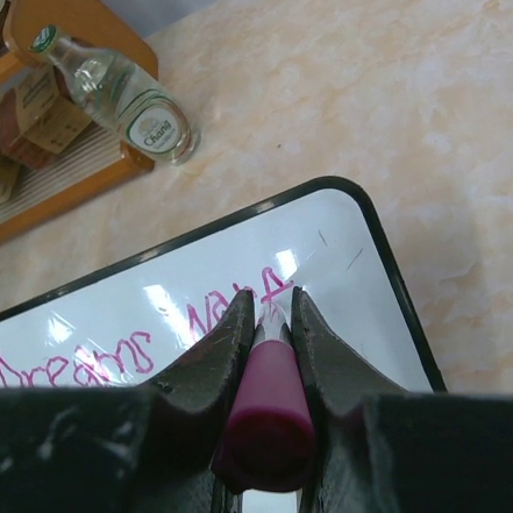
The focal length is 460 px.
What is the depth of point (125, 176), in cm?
50.0
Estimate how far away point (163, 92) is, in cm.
43.1
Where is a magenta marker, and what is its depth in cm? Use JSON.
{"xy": [266, 446], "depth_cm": 7.1}
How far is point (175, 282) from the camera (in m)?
0.23
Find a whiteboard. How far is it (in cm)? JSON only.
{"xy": [114, 327], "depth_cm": 25.0}
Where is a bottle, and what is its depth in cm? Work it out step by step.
Position in the image: (121, 97)
Endpoints: (41, 30), (190, 154)
Apparent span = sqrt((190 - 41)**2 + (154 - 30)**2) = 194 px
Physical span ~ 16.6 cm
Distance from the camera = focal length * physical span / apparent span = 460 * 16.6 / 194 = 39.4 cm
